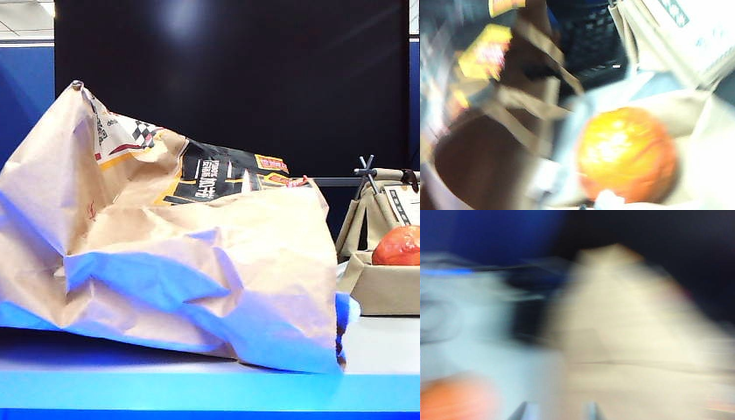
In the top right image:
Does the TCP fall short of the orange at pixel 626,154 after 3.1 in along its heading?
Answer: Yes.
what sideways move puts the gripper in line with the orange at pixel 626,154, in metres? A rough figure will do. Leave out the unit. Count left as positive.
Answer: -0.01
